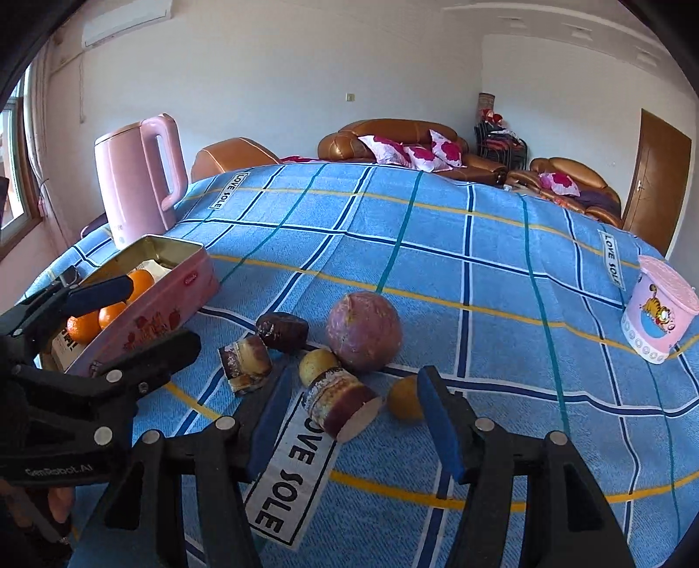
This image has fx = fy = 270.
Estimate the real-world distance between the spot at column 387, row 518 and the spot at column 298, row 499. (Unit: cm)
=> Approx. 4.6 centimetres.
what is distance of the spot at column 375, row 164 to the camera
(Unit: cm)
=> Approx. 38.3 centimetres.
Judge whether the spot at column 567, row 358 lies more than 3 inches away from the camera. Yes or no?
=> Yes.
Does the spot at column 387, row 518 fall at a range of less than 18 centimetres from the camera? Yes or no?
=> Yes.
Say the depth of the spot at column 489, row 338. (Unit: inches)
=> Approx. 7.3 inches.
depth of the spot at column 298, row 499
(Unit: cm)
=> Approx. 10.7 centimetres.
